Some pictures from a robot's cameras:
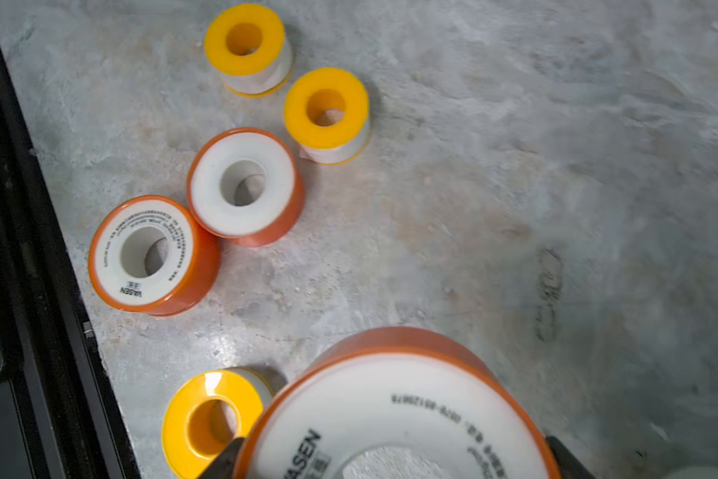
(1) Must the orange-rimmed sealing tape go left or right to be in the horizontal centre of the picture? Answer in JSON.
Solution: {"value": "right"}
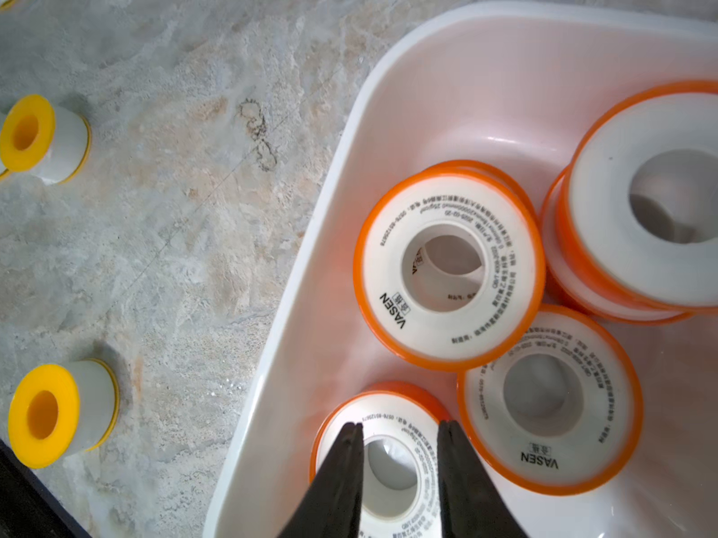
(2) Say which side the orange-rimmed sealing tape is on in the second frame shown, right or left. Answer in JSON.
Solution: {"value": "right"}
